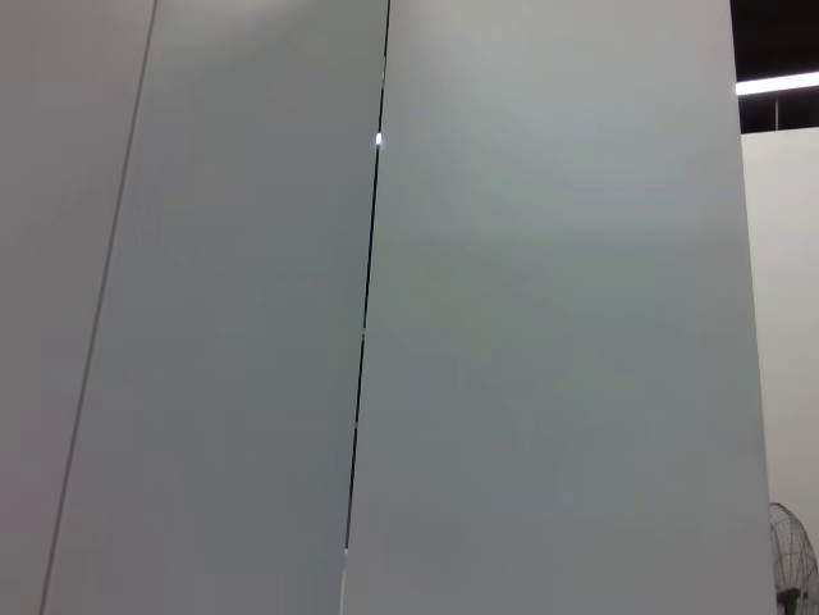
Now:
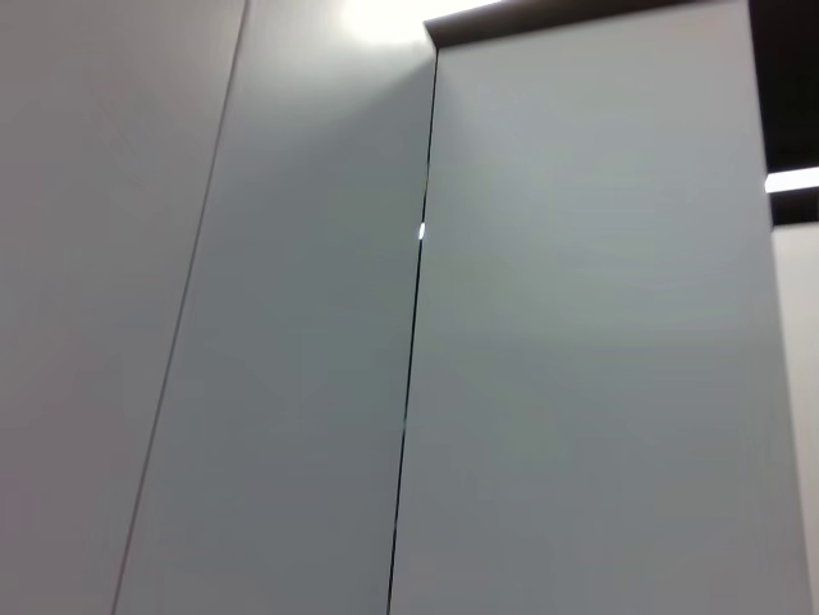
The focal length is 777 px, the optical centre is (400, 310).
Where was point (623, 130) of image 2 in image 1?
[587, 39]
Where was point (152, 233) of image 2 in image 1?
[82, 136]
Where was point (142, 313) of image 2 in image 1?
[73, 224]
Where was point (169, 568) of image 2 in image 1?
[114, 492]
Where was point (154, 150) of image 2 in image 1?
[80, 43]
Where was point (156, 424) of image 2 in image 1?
[94, 344]
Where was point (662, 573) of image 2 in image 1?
[615, 487]
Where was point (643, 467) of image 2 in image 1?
[599, 384]
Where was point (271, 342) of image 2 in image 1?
[219, 259]
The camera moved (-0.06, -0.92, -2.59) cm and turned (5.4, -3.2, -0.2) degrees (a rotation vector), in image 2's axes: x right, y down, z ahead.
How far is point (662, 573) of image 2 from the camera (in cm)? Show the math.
In image 1: (615, 487)
Lens distortion: small
Corrected for the turn = (615, 487) rotated by (-5.4, 3.2, 0.2) degrees = (668, 571)
Shift in x = 668 − 662 = 6 px, too small to triangulate
Estimated depth ≈ 74.3 cm
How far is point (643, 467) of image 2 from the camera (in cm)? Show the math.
In image 1: (599, 384)
Lens distortion: small
Corrected for the turn = (599, 384) rotated by (-5.4, 3.2, 0.2) degrees = (649, 461)
Shift in x = 649 − 643 = 6 px, too small to triangulate
Estimated depth ≈ 78.5 cm
